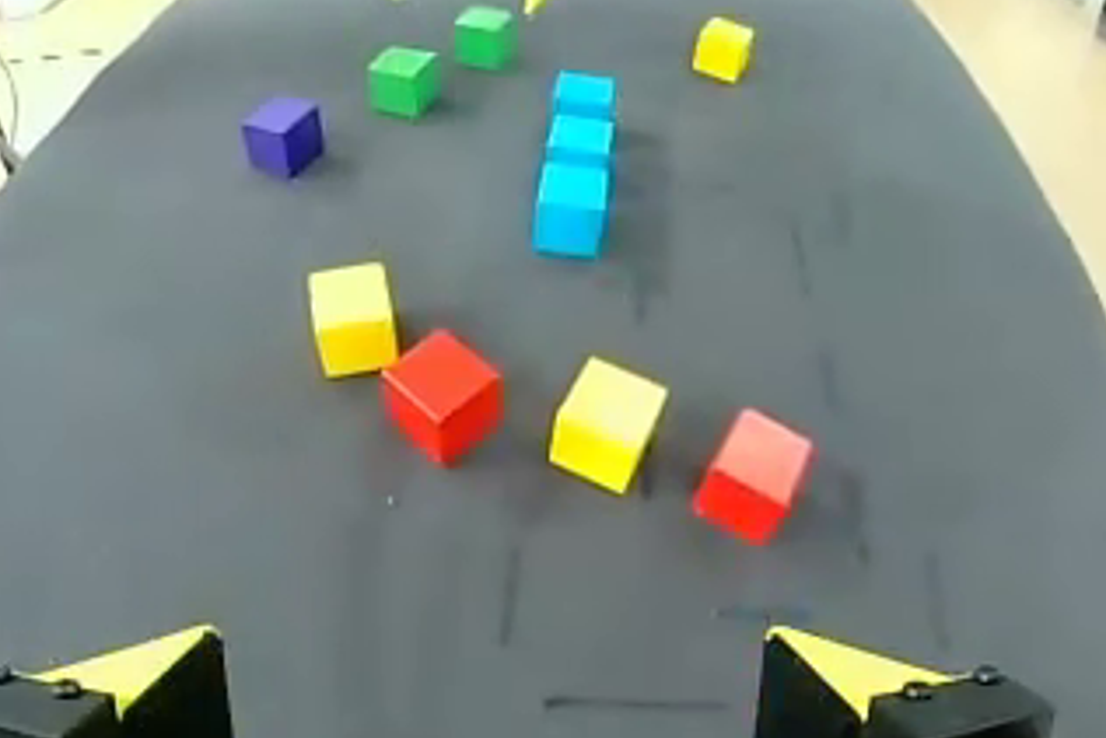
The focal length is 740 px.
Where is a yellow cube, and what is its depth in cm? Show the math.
Pixel: (610, 414)
Endpoints: (580, 472), (629, 375)
Apparent size = √((629 - 580)² + (472 - 375)²) = 109 px
Actual size ≈ 3.8 cm
Distance = focal length × actual size / apparent size = 740 × 3.8 / 109 = 25.8 cm
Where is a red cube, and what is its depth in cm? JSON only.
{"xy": [750, 491], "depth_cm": 23.4}
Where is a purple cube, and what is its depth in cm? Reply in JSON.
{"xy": [281, 134], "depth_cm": 34.3}
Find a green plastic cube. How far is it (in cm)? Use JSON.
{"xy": [407, 75], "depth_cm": 38.1}
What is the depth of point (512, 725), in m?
0.212
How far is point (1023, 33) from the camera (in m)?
2.550
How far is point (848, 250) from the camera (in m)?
0.353
